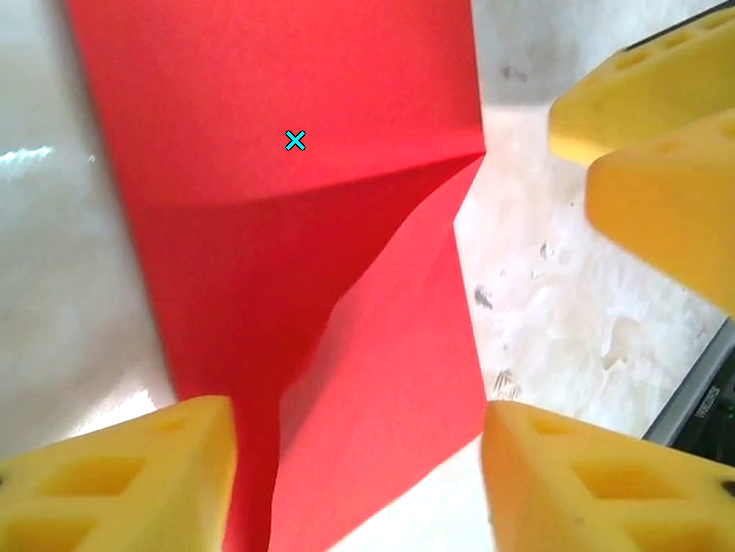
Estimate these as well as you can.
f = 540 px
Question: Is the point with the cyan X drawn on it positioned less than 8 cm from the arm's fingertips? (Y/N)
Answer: Y.

